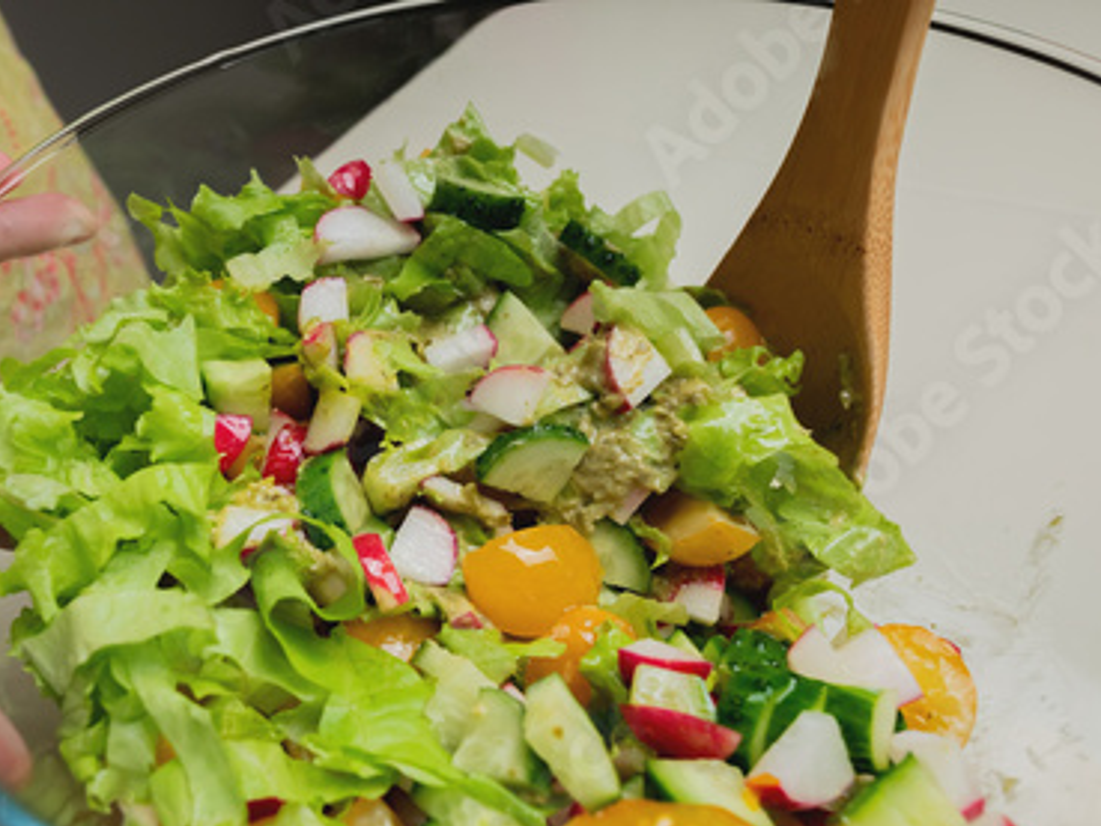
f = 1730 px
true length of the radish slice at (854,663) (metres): 0.021
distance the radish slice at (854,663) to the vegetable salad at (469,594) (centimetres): 6.2
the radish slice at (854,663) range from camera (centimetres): 27.4
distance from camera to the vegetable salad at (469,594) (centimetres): 28.6
